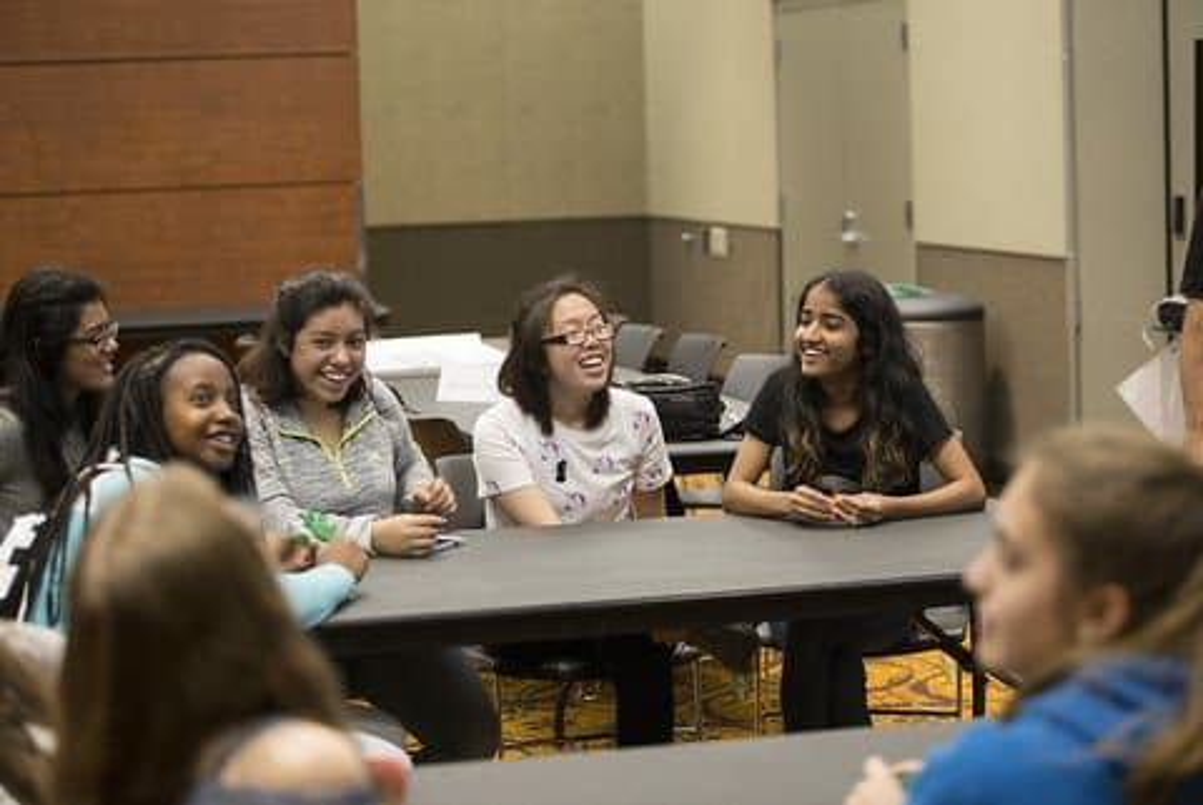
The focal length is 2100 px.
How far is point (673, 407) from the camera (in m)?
6.105
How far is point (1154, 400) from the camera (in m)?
5.566
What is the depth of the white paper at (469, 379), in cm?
706.6
